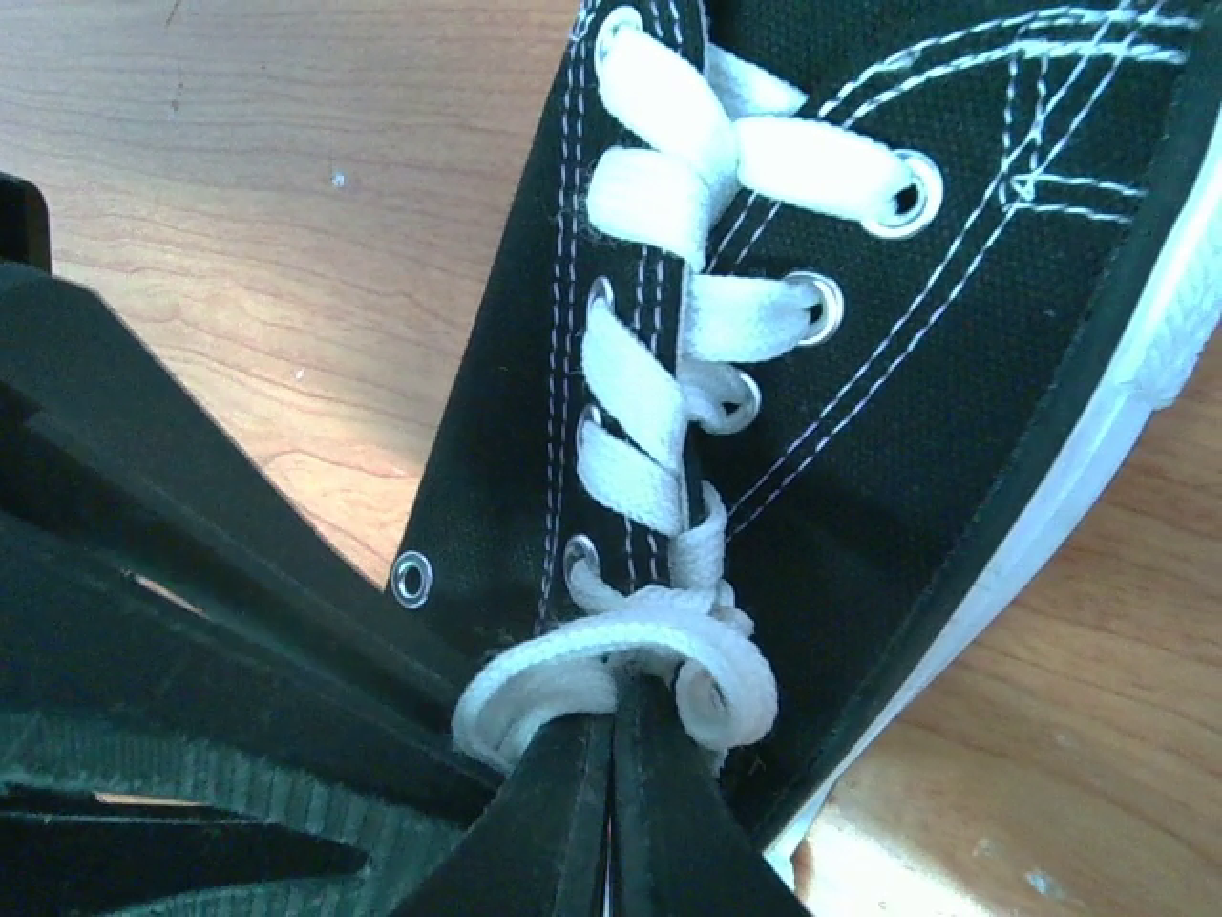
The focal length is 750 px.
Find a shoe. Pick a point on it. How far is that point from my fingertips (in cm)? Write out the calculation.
Where the fingertips would meet: at (620, 722), depth: about 9.5 cm
Shoe: at (854, 285), depth: about 8.7 cm
Forward = object depth - fingertip depth = 8.7 - 9.5 = -0.8 cm
Right of the fingertips: about 2.7 cm
Down from the fingertips: about -5.4 cm
Total distance = sqrt(forward^2 + right^2 + down^2) = sqrt((-0.8)^2 + 2.7^2 + (-5.4)^2) = 6.1 cm
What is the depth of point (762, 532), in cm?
9.7
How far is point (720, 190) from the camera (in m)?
0.09
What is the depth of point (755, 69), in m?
0.09
